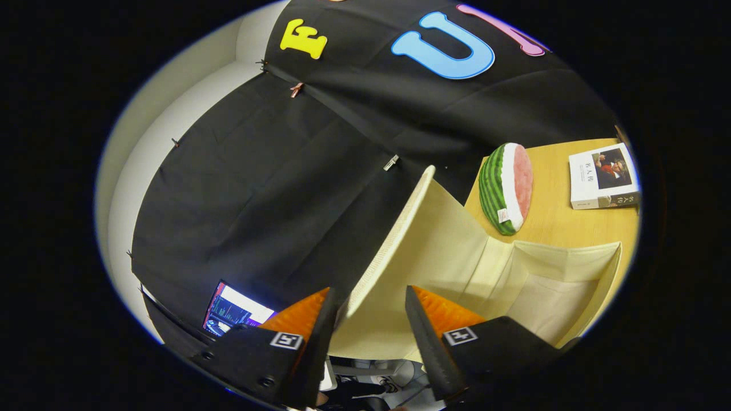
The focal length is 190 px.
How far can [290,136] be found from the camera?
82.5 centimetres

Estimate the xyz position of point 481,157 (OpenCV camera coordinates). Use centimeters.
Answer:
(48.2, -27.8, 68.9)

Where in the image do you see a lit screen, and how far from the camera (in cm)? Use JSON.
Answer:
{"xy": [234, 311], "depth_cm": 53.2}

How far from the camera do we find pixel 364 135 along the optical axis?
91.9 cm

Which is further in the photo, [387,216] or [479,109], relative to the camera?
[387,216]

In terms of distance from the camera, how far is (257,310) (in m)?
0.576

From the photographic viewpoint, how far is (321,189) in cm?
86.0

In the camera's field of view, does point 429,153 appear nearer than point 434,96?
No

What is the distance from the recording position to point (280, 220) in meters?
0.800

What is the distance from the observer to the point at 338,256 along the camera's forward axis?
0.863 meters

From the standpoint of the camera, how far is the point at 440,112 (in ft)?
2.015

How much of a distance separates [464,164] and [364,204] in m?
0.530

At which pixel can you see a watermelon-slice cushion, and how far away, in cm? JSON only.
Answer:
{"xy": [505, 188], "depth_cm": 35.6}

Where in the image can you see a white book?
(604,177)

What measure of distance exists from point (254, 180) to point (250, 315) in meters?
0.720

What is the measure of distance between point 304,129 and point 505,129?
929 millimetres

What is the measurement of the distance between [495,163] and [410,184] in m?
0.574

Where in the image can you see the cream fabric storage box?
(571, 285)

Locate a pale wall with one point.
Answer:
(143, 137)

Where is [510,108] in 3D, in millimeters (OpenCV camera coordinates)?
(483, -415, 409)

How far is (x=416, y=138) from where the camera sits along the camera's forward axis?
2.641ft
